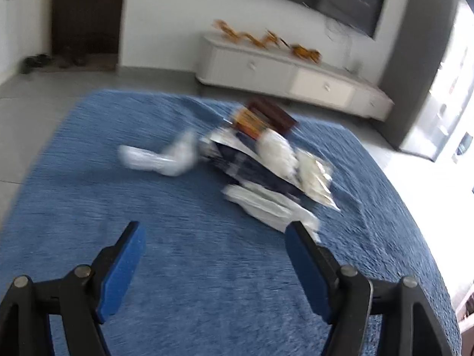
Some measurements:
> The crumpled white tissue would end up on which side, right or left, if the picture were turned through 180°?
Right.
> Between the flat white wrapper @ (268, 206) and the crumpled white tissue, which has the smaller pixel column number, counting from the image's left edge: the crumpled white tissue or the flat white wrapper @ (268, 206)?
The crumpled white tissue.
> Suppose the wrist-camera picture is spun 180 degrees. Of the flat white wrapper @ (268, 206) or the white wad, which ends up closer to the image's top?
The flat white wrapper.
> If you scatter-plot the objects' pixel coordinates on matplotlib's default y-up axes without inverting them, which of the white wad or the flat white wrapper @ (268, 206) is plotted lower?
The white wad.
